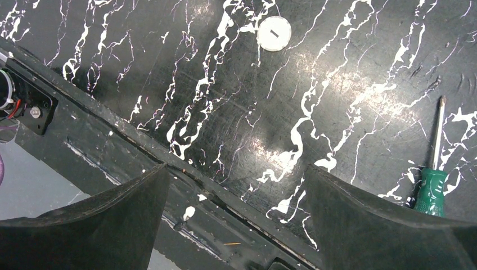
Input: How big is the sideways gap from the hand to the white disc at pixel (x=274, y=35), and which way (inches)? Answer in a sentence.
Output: The side-to-side move that centers the gripper on the white disc at pixel (x=274, y=35) is 1.8in to the right.
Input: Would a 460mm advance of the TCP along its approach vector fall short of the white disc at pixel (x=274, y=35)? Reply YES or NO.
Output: NO.
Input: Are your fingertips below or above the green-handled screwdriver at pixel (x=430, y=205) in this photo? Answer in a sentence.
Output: The fingertips appear above the green-handled screwdriver at pixel (x=430, y=205) in the photo.
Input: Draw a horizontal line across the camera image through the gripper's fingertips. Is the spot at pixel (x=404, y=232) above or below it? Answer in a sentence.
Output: In the camera image, the spot at pixel (x=404, y=232) is below the gripper's fingertips.
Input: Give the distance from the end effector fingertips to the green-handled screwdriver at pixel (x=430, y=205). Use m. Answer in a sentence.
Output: Distance from the claw tips to the green-handled screwdriver at pixel (x=430, y=205) is estimated at 0.220m.
